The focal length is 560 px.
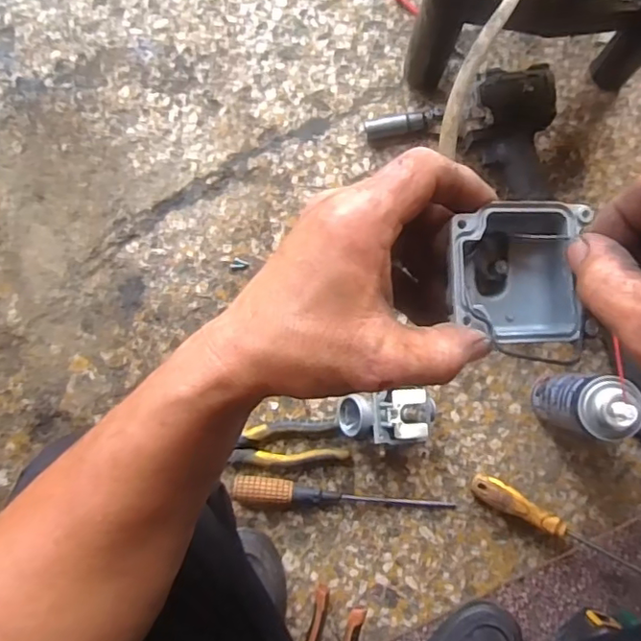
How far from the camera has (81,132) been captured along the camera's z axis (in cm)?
70.1

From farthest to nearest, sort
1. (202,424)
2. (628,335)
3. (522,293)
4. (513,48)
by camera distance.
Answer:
(513,48) > (522,293) > (202,424) > (628,335)

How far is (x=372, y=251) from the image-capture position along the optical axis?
22.2 centimetres

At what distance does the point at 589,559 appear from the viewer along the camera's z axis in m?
0.624

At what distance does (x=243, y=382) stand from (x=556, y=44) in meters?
0.641

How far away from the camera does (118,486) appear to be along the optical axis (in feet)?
0.789

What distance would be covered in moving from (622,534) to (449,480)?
0.198m

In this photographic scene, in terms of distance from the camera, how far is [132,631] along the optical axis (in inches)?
10.70

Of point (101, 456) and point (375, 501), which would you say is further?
point (375, 501)

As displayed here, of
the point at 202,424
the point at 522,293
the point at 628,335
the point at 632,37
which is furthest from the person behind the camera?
the point at 632,37

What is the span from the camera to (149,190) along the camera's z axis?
0.692 m

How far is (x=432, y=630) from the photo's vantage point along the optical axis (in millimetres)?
631

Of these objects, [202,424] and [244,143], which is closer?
[202,424]

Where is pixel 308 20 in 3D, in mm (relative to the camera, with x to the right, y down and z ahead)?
(-15, -371, 692)

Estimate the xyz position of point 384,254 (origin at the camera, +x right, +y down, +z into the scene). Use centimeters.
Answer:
(2.6, -2.6, 22.5)

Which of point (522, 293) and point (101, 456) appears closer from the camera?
point (101, 456)

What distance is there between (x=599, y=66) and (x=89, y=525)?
0.700 metres

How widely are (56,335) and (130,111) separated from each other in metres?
0.293

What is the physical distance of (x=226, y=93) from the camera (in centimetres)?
69.3

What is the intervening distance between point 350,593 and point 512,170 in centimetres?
51.6

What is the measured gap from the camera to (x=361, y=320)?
22.1cm

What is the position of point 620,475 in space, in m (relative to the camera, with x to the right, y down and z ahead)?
(0.338, 0.175, 0.630)

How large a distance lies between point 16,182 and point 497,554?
73.1 centimetres
